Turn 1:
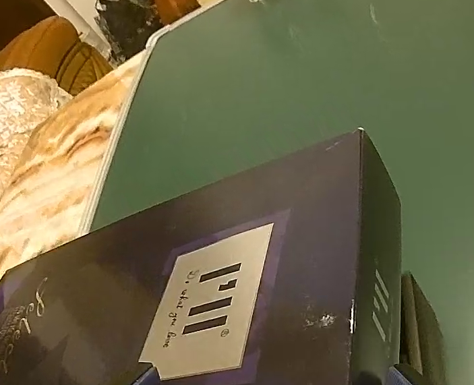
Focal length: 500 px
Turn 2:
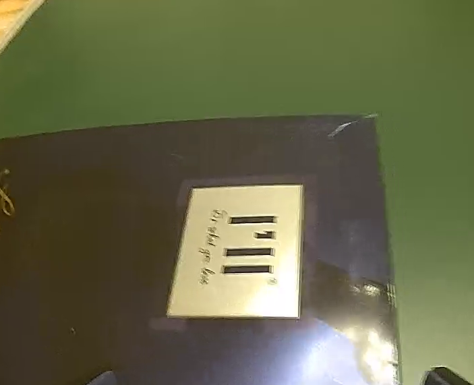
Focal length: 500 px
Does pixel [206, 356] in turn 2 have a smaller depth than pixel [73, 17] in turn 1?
yes
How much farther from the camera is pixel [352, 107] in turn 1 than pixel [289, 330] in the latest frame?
28.2 centimetres
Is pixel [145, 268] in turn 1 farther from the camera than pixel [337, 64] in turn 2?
no
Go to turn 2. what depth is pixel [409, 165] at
30.6 centimetres
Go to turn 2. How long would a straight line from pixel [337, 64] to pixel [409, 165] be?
12.4 centimetres
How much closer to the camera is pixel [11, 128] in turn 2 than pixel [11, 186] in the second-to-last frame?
52.7 centimetres
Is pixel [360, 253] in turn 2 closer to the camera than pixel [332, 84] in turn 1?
yes
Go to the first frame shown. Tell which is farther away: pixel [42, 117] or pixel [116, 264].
pixel [42, 117]
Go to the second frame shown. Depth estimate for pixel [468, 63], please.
37.5 centimetres
